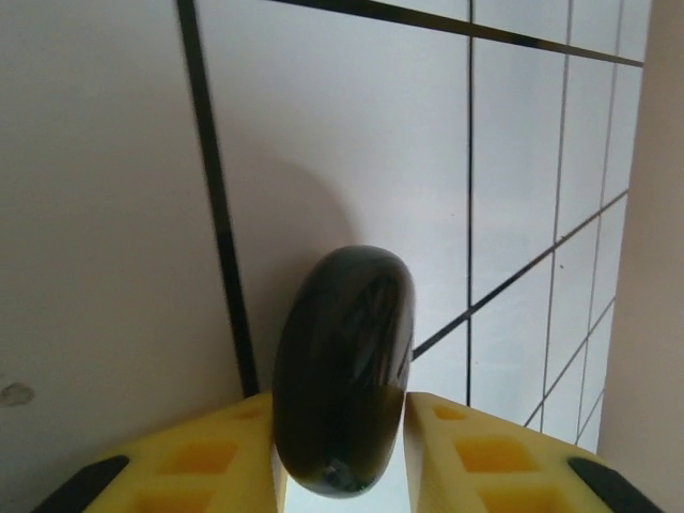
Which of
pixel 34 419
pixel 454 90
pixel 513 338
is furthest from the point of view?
pixel 513 338

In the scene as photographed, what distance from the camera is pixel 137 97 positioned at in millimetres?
66

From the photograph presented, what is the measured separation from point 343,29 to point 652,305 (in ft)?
1.557

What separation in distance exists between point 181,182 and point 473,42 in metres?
0.113

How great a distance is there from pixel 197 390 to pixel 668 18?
481 millimetres

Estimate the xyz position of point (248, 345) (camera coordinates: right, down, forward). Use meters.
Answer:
(-0.019, 0.018, 0.089)

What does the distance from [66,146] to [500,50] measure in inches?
5.79

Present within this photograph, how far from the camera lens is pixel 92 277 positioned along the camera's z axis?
65 mm

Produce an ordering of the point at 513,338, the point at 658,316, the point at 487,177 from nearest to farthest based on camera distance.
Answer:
1. the point at 487,177
2. the point at 513,338
3. the point at 658,316

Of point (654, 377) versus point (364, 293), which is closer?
point (364, 293)

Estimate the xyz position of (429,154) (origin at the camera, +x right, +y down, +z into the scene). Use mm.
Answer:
(27, -32, 128)

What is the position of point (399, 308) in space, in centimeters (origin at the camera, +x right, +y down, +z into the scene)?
(1.1, 0.9, 8.0)

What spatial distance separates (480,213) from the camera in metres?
0.160

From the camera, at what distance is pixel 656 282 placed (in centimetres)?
42.2

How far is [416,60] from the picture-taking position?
0.117m

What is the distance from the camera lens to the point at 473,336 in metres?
0.173

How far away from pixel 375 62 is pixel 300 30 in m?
0.025

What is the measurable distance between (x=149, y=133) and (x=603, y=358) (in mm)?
446

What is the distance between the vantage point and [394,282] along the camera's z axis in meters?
0.081

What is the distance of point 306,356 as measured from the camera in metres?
0.068

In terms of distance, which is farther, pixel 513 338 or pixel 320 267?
pixel 513 338

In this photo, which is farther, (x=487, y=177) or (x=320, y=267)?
(x=487, y=177)

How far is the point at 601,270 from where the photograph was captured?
332 millimetres
